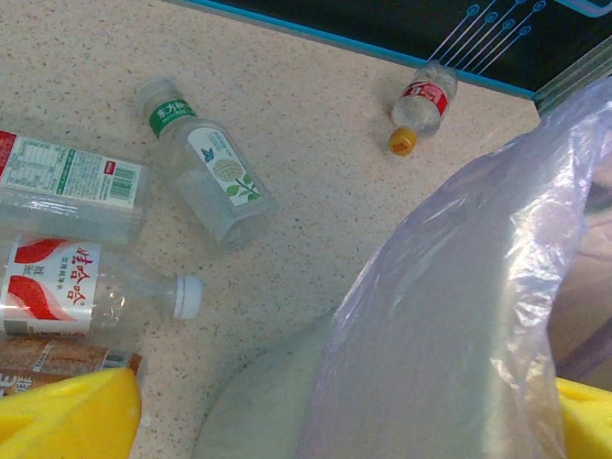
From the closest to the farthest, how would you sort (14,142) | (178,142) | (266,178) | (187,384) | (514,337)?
1. (514,337)
2. (14,142)
3. (187,384)
4. (178,142)
5. (266,178)

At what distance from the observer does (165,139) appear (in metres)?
0.365

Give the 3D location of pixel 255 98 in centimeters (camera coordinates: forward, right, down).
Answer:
(47.0, -5.4, -14.2)

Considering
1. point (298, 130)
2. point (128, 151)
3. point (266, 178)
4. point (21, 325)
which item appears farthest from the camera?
point (298, 130)

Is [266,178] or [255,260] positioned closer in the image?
[255,260]

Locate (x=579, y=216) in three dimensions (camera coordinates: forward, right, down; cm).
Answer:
(7.5, 4.9, -0.2)

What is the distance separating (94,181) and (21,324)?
0.102 meters

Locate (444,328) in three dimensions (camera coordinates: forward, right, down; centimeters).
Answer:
(7.2, 2.3, 1.7)

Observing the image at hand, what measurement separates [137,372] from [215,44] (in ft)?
1.180

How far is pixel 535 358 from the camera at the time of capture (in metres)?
0.064

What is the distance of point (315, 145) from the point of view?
48.0cm

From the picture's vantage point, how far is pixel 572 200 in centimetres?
7.6

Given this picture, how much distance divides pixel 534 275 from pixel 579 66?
826mm

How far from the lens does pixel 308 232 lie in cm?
43.0

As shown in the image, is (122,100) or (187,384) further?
(122,100)

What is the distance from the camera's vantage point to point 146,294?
0.990 ft

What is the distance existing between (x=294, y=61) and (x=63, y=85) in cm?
25.5

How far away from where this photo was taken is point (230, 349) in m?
0.351

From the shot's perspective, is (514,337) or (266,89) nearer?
(514,337)

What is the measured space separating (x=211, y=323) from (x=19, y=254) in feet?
0.485

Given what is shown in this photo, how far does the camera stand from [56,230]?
29.3 cm

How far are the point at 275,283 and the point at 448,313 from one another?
1.069ft

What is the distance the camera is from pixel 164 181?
1.261 ft
